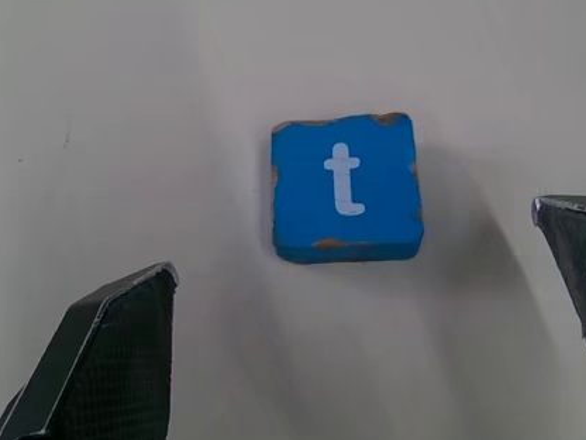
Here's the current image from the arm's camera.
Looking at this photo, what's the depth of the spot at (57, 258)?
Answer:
12.6 cm
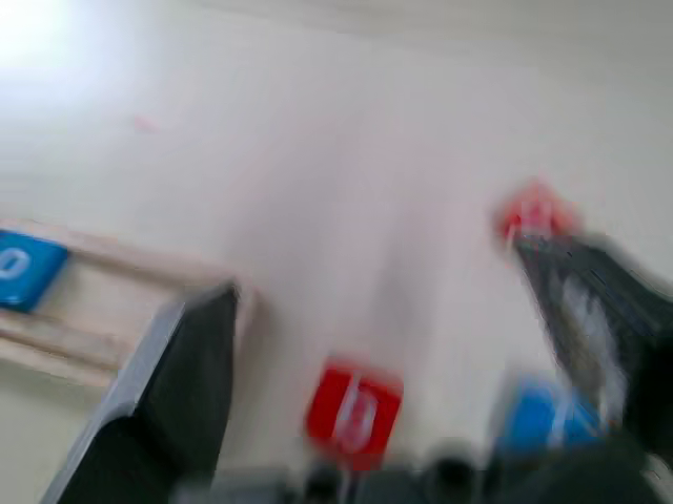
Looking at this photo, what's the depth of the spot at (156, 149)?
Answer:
20.5 cm
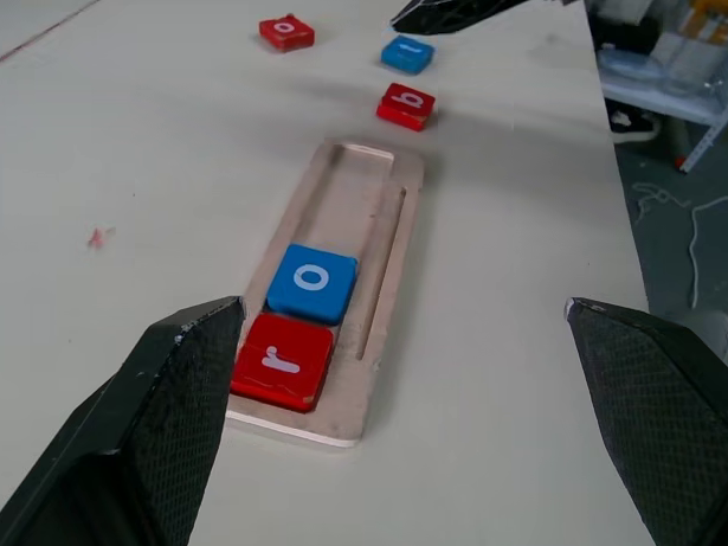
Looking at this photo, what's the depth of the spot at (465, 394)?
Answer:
17.7 cm
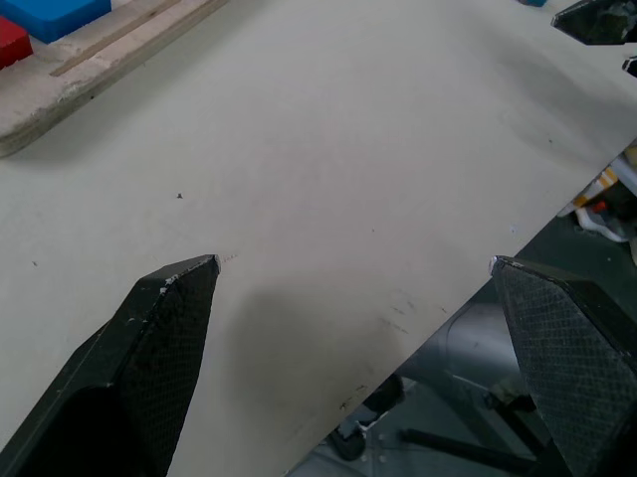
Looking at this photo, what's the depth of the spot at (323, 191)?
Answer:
14.4 cm
